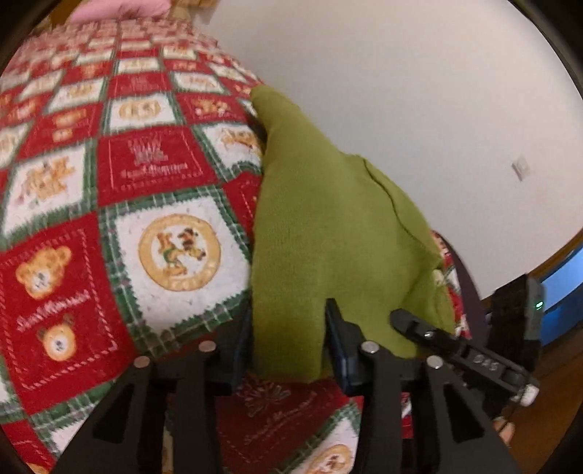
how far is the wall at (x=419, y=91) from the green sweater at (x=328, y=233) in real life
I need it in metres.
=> approximately 1.120 metres
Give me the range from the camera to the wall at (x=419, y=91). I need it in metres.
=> approximately 0.710 metres
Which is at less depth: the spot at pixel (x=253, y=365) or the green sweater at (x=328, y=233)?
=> the spot at pixel (x=253, y=365)
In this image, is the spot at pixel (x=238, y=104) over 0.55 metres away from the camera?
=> no
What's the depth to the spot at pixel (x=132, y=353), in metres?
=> approximately 0.083 metres
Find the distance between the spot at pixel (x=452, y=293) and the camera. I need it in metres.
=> approximately 0.286 metres
